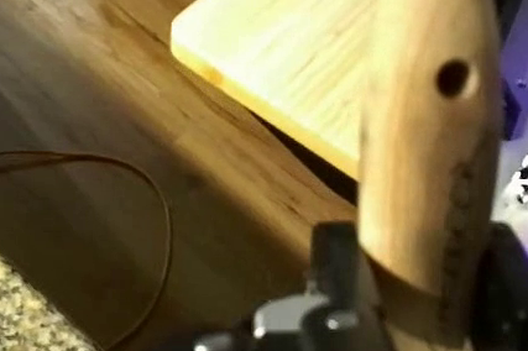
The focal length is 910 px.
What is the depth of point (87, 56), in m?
1.721
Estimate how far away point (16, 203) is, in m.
1.509
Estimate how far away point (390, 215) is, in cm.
14.9
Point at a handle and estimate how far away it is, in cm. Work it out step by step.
Location: (429, 115)
Edges: (360, 162), (495, 171)
Span in pixels = √((495 − 360)² + (171 − 162)²) = 135 px
Actual span ≈ 2.1 cm
Distance = focal length × actual span / span in pixels = 910 × 2.1 / 135 = 14.2 cm
